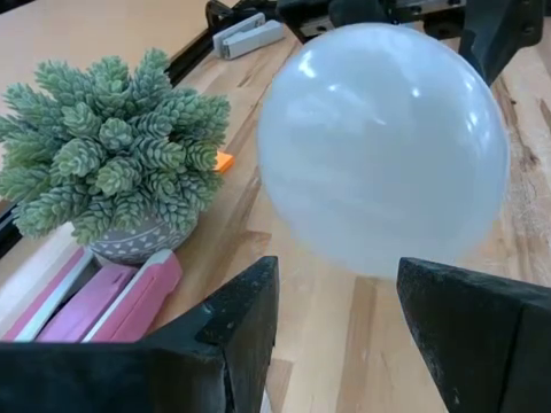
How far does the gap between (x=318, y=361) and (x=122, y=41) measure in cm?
72.9

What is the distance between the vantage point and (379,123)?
13.1 cm

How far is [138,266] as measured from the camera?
265 mm

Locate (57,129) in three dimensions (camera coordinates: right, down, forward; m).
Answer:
(-0.127, -0.045, 0.223)

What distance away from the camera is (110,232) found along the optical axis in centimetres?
25.1

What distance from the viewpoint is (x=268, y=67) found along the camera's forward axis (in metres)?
0.558

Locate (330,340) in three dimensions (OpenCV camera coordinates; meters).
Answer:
(0.034, 0.083, 0.228)

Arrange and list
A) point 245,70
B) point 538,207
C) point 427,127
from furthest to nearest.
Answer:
point 245,70 → point 538,207 → point 427,127

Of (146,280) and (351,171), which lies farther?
(146,280)

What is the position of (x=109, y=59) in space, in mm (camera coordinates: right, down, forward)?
(-106, -95, 243)

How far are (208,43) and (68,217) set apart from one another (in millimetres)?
520

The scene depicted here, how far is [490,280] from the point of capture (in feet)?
0.247

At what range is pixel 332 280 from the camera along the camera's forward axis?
261mm

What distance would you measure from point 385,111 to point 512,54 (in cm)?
11.0

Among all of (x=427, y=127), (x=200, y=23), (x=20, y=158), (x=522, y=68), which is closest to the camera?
(x=427, y=127)

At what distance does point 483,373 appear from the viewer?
64 mm

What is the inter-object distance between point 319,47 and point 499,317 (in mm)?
113

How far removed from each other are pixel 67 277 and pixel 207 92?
0.336 m

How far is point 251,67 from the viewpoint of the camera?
565 mm

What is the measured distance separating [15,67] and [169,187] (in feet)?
2.180

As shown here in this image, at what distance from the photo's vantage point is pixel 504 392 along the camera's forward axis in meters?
0.059

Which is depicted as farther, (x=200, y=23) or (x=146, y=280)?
(x=200, y=23)
